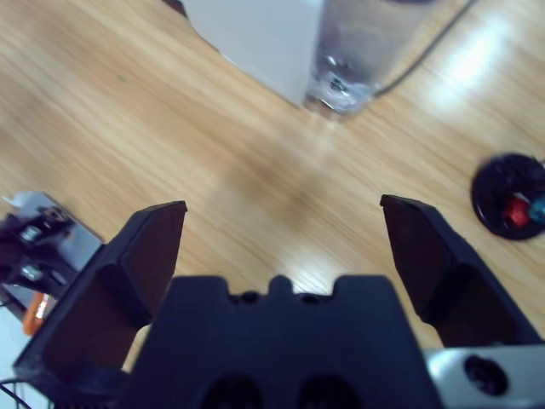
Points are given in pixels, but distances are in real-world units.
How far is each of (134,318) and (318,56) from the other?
0.810 ft

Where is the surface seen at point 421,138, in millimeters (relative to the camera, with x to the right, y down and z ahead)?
(178, -97, 315)

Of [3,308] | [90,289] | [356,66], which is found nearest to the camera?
[90,289]

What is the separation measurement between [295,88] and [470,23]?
27.6 cm

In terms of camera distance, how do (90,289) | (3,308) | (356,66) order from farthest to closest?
(3,308) > (356,66) > (90,289)

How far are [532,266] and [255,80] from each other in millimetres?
411

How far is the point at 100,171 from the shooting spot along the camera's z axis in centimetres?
30.5

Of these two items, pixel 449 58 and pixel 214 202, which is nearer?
pixel 214 202

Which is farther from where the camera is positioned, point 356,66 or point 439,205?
point 439,205

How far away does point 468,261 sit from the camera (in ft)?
0.243

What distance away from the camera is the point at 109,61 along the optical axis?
0.321 metres

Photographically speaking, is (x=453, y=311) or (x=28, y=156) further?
(x=28, y=156)

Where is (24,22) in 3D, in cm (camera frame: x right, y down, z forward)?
(-35.9, -27.3, 32.7)

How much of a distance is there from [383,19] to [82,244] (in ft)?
1.175

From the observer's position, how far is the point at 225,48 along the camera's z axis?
0.306m

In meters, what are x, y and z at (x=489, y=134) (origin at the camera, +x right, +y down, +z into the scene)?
(0.266, -0.104, 0.317)

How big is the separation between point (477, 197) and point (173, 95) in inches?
15.47

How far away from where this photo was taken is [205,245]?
296 millimetres

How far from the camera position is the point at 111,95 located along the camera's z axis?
316mm

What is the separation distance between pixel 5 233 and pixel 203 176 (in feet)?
0.674

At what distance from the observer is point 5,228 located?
0.248 m

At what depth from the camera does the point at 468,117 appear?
12.56 inches

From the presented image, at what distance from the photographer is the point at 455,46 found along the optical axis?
1.081 ft
